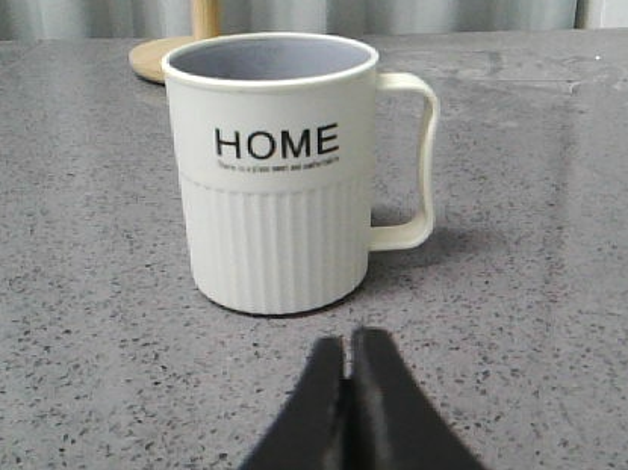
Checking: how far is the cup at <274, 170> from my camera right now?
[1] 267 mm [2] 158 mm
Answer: 1
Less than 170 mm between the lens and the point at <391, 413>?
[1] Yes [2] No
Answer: 1
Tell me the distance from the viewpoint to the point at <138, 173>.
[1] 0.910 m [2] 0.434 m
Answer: 2
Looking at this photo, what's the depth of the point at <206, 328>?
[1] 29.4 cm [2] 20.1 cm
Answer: 1
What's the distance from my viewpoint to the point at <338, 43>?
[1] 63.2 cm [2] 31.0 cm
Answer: 2
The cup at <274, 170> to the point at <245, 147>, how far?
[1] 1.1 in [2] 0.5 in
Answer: 2
